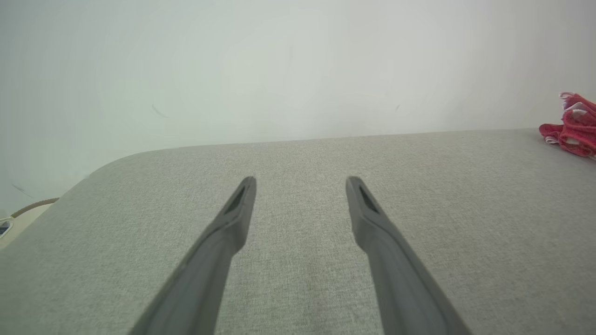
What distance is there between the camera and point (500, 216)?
0.20 metres

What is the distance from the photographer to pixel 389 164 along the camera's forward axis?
0.29 m

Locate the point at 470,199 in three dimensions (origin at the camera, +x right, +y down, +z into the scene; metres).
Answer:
(0.178, 0.040, 0.224)

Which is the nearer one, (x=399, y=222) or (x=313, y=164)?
(x=399, y=222)

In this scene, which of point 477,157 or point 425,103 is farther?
point 425,103

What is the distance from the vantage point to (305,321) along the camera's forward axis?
0.459 ft

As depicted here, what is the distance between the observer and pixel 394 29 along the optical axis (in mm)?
457

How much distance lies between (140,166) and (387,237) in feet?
1.20

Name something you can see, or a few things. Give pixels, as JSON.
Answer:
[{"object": "garment", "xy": [571, 132]}]

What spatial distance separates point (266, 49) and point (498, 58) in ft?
1.74

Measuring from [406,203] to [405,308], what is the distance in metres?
0.19

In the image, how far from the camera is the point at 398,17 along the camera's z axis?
44.8cm

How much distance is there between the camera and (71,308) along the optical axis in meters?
0.15

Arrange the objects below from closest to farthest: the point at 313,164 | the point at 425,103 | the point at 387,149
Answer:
the point at 313,164 → the point at 387,149 → the point at 425,103

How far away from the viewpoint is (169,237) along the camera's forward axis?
20.2cm

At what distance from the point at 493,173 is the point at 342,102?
12.73 inches

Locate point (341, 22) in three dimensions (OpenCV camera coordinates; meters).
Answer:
(0.091, -0.275, 0.444)

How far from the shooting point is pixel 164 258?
0.18 meters
